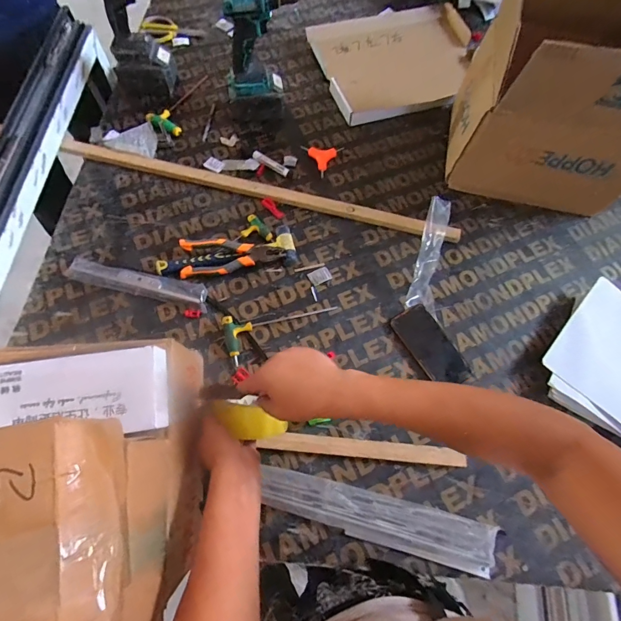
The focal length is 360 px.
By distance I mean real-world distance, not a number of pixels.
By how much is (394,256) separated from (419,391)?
0.425 metres

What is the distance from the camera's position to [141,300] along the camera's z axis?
0.660m

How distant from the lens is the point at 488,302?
0.710 metres

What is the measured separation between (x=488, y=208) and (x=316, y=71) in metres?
0.569

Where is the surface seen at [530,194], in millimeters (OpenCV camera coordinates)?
(480, -251, 787)

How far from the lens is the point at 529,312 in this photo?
2.301ft

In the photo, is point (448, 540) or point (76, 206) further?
point (76, 206)

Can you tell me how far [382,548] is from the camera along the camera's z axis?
0.533 m

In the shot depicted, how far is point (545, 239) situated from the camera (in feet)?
2.499

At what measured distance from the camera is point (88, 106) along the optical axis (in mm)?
995

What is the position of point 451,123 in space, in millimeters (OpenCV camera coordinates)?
(332, -441, 854)

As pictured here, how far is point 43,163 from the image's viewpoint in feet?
2.378

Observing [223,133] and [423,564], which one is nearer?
[423,564]

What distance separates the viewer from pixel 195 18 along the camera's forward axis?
1.005 m

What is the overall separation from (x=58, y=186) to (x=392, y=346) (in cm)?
74.1

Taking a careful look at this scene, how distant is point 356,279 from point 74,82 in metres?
0.779

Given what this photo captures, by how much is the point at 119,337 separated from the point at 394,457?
0.511 m

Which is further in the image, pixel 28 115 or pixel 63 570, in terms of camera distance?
pixel 28 115

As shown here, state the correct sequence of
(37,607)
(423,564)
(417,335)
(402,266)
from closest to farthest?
(37,607)
(423,564)
(417,335)
(402,266)

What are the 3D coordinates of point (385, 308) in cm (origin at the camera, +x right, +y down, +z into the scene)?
(14.4, -0.4, 69.4)

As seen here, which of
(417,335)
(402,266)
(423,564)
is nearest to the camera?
(423,564)

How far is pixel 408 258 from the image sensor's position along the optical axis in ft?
2.398

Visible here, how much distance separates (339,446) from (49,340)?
0.527 m
